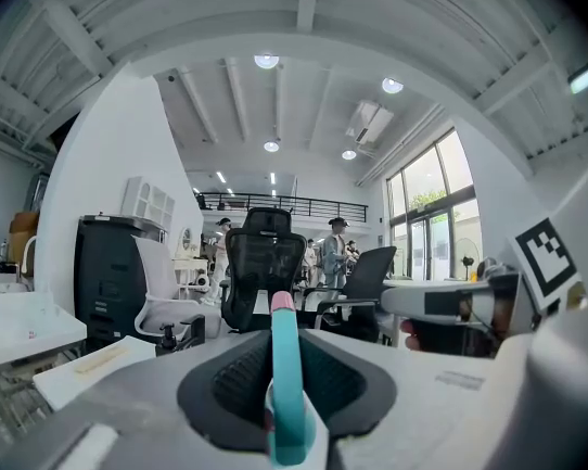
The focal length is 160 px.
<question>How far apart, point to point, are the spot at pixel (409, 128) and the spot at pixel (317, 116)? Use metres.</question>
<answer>2.67</answer>
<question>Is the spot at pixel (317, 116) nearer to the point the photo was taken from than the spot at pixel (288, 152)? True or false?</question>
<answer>true</answer>
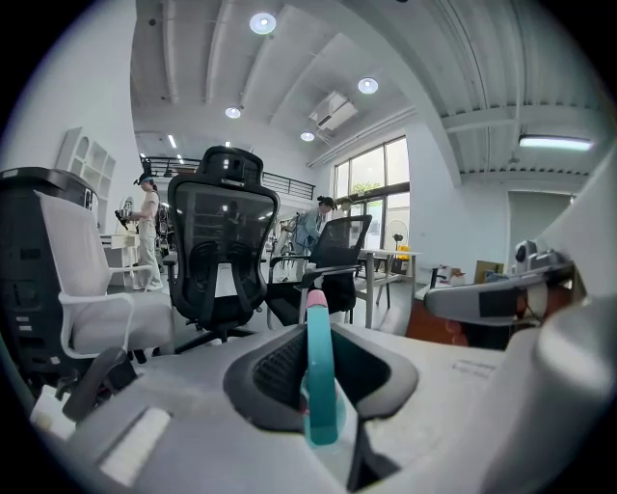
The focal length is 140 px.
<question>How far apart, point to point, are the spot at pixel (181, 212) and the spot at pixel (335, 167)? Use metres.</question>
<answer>6.02</answer>
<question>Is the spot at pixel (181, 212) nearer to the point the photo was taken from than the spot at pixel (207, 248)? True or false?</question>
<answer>true</answer>
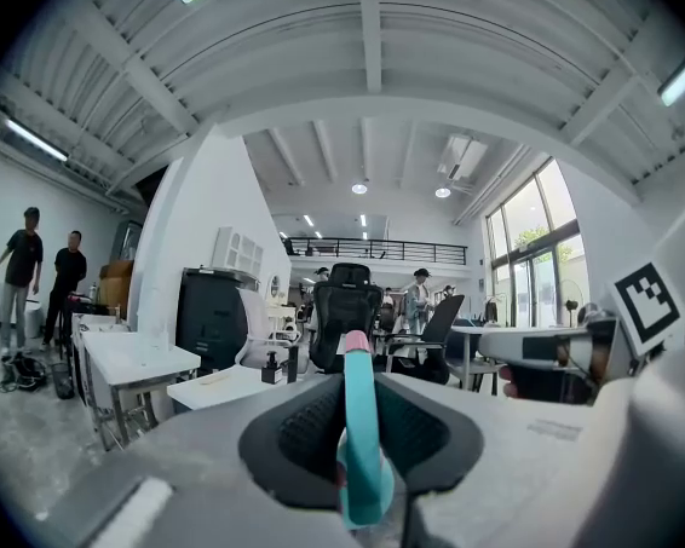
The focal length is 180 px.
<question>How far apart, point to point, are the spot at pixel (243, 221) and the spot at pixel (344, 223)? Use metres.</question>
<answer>4.14</answer>
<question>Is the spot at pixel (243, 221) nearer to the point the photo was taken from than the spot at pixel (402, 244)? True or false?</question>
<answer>true</answer>
